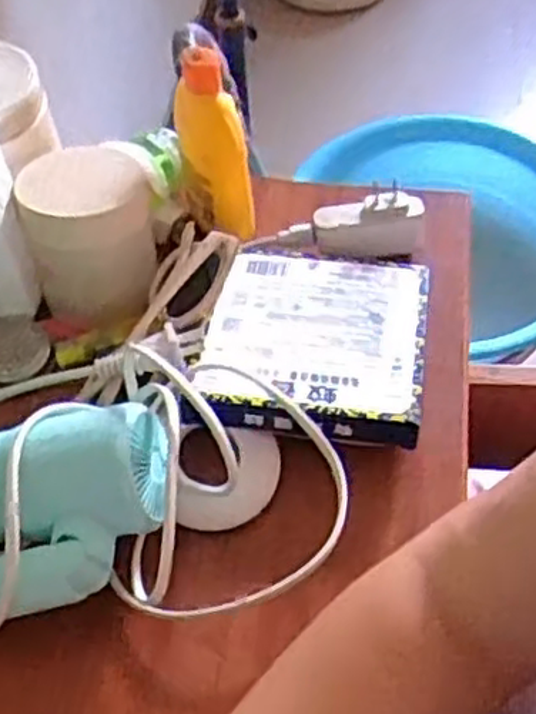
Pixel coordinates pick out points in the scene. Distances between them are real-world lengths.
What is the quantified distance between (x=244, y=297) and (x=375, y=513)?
0.163 meters

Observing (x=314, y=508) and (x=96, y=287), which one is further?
(x=96, y=287)

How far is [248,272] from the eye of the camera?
599 millimetres

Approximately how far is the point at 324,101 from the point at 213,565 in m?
1.913

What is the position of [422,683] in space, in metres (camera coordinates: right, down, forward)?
(0.066, 0.139, 0.364)

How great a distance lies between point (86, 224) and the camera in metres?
0.530

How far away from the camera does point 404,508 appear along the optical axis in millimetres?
564

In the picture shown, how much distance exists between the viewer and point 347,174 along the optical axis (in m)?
1.088

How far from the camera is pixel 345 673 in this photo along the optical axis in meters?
0.367

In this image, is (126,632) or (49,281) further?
(49,281)

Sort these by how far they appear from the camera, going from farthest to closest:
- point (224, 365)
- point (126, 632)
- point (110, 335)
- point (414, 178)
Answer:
point (414, 178) → point (110, 335) → point (224, 365) → point (126, 632)

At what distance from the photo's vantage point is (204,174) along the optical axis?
24.04 inches

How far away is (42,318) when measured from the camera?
23.96 inches

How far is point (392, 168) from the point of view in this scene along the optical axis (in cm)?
107.2

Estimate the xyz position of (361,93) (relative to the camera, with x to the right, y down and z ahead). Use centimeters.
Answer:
(23.9, -66.3, 231.5)

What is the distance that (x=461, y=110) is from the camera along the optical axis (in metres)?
2.488

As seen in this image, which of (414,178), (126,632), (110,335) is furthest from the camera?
(414,178)

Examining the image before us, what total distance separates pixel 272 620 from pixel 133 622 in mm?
75

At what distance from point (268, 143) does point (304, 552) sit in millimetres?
1829

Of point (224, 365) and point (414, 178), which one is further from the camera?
point (414, 178)

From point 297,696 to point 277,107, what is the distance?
194.3cm

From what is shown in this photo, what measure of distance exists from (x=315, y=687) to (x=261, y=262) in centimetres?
31.1

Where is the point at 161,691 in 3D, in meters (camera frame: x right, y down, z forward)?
(-0.055, 0.173, 0.451)
